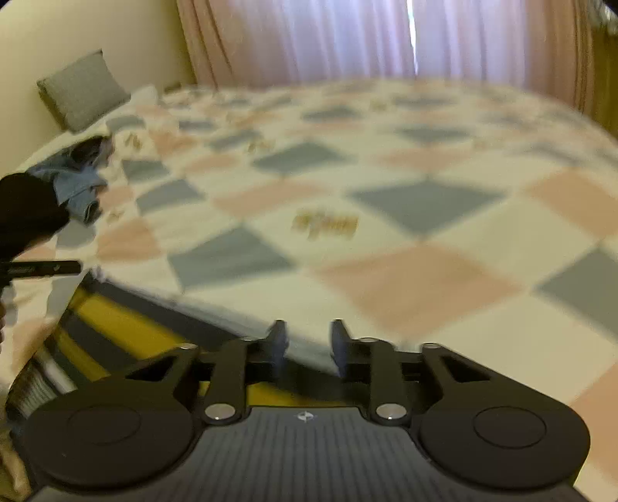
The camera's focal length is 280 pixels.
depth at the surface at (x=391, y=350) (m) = 0.089
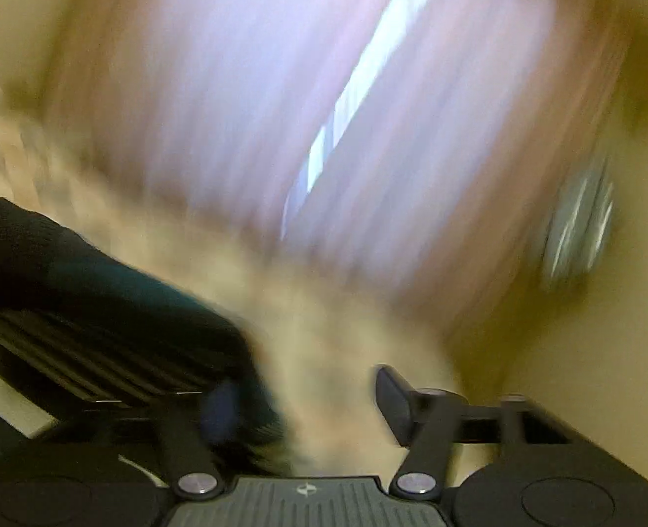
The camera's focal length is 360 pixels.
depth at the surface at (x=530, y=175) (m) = 1.433
